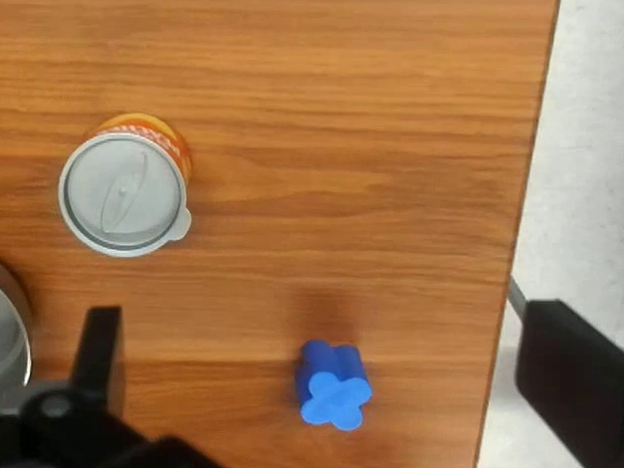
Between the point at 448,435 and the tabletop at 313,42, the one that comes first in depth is the tabletop at 313,42.
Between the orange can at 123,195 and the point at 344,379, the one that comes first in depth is the orange can at 123,195.
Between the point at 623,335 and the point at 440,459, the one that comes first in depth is the point at 440,459.
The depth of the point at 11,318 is 428 millimetres.
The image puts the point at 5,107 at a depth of 394 millimetres.
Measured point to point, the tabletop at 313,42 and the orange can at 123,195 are 131 millimetres apart.
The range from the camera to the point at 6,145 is 401 millimetres.
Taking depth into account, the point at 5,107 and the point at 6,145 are 22 millimetres apart.
